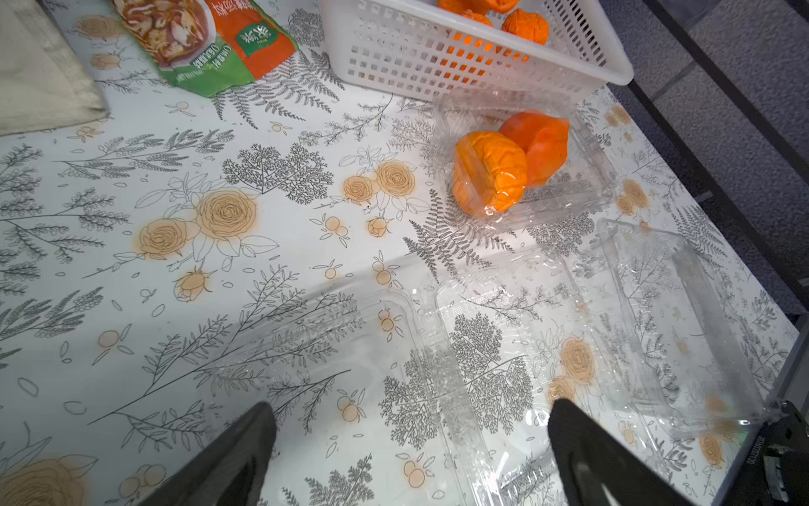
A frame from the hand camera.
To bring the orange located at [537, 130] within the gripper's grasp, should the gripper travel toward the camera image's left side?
no
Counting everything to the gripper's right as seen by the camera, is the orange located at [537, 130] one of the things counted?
yes
